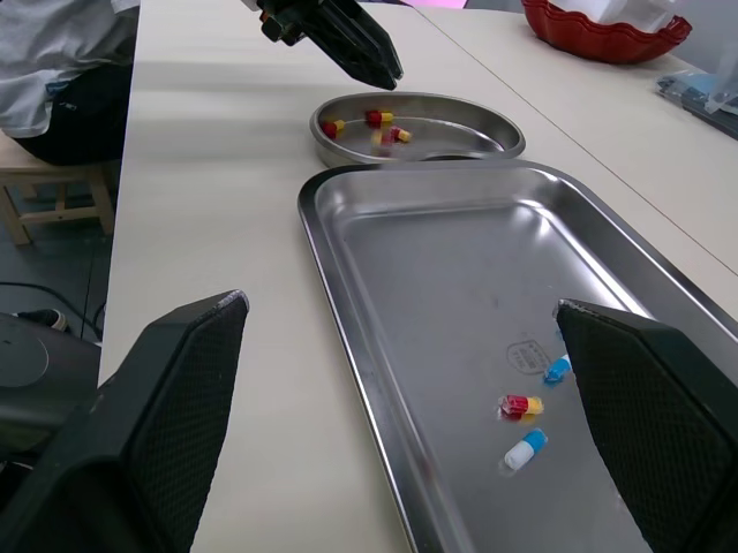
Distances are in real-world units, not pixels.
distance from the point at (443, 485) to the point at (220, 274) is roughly 16.3 centimetres
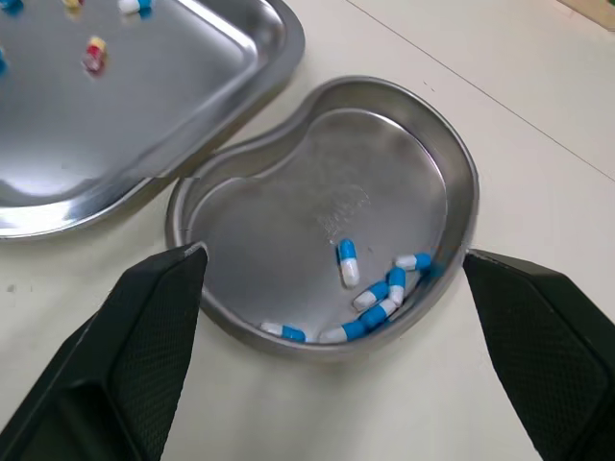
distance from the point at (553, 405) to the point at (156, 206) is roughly 16.5 centimetres
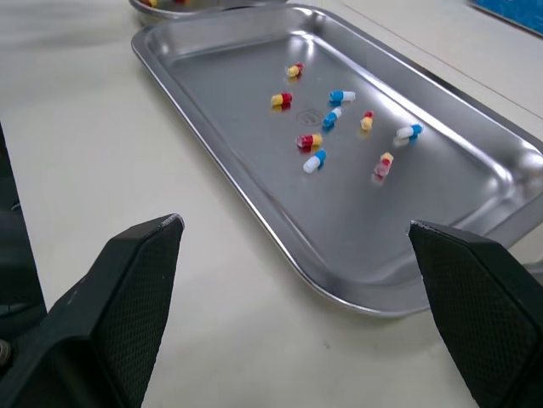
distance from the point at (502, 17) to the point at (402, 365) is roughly 53.5 centimetres
